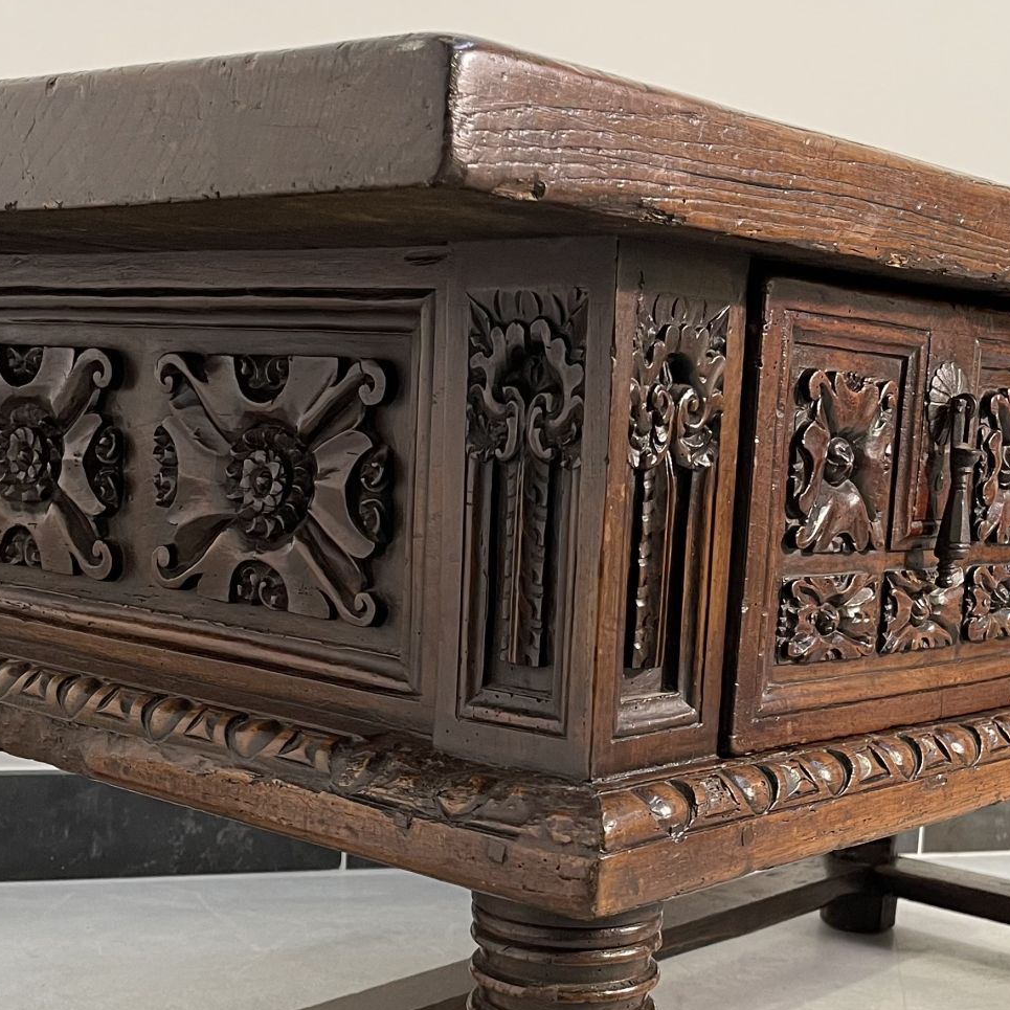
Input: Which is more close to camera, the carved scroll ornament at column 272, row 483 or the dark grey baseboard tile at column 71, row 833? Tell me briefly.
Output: The carved scroll ornament, by the look of it.
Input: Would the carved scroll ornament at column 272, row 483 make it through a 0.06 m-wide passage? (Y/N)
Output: N
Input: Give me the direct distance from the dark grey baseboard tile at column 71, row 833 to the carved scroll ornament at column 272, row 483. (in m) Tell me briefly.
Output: Straight line: 1.54 m.
